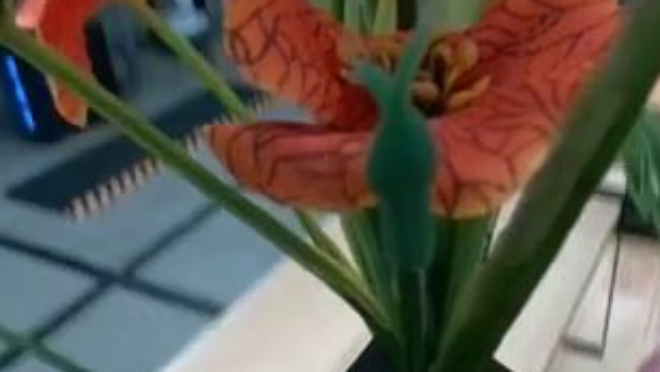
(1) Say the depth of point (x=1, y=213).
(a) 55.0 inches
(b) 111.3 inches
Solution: b
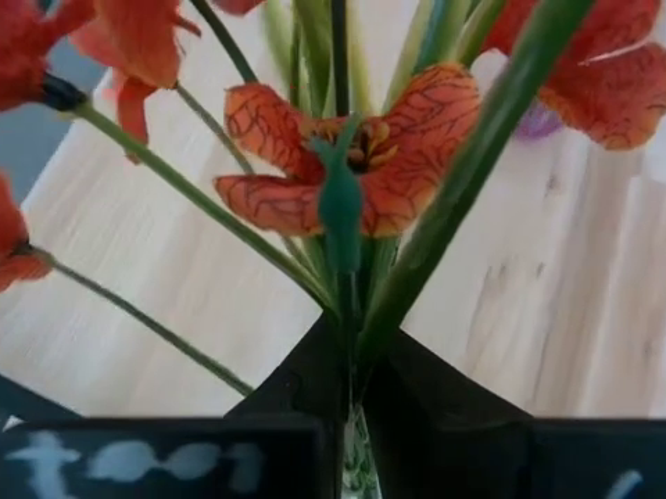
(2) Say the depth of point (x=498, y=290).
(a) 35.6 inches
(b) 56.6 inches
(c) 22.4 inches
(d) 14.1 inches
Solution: d
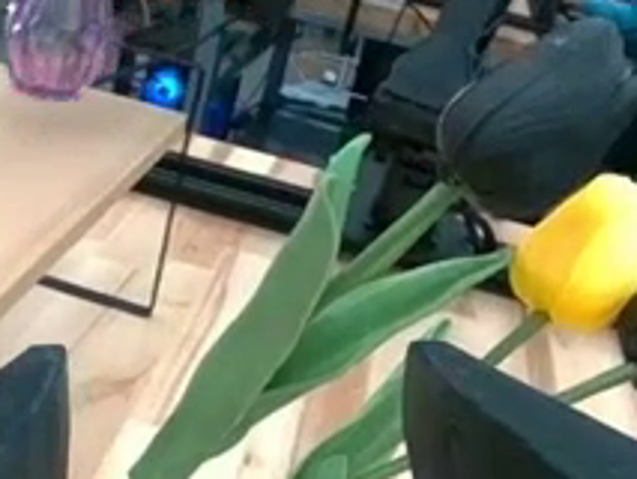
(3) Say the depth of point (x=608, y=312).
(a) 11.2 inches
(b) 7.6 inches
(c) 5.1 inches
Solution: a
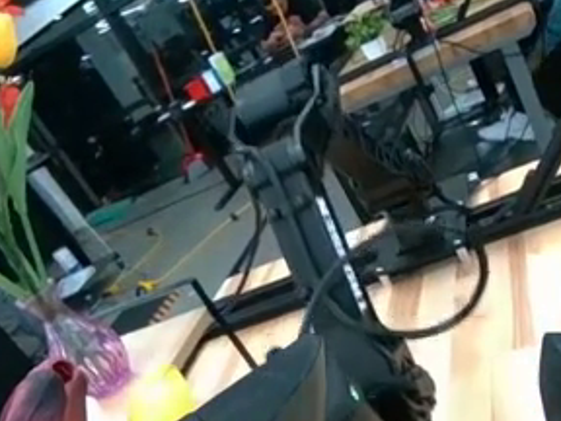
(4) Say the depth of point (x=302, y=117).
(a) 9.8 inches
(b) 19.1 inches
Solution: b
